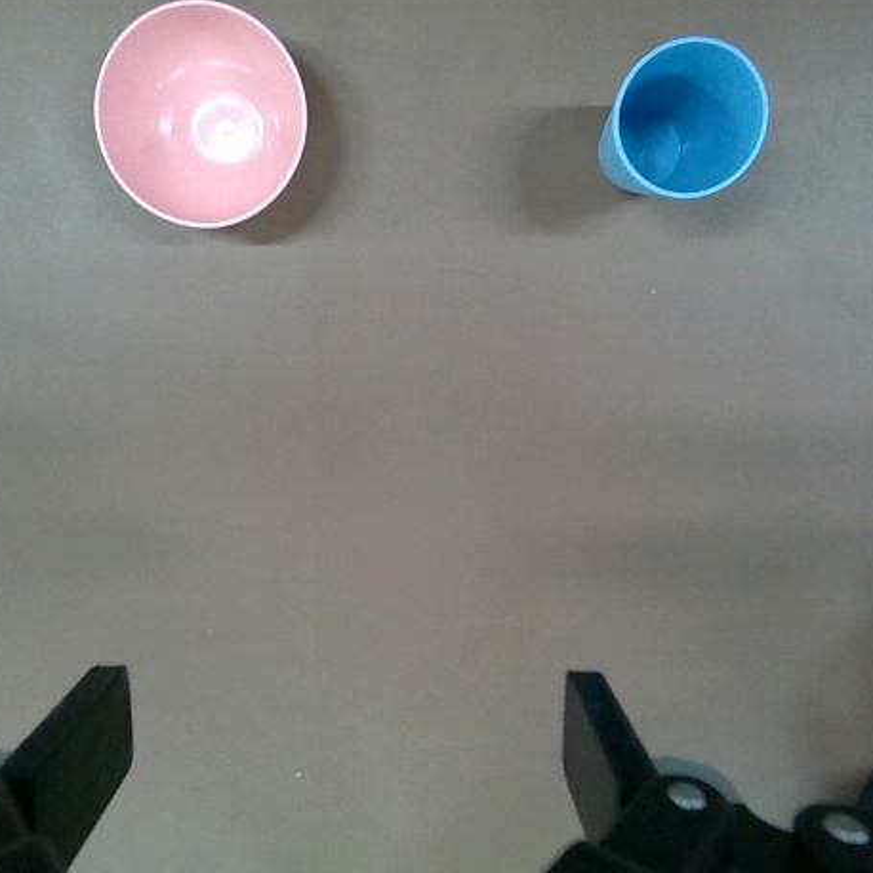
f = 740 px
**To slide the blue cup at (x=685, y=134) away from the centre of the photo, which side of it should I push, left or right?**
left

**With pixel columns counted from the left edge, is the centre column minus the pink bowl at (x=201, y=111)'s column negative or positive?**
positive

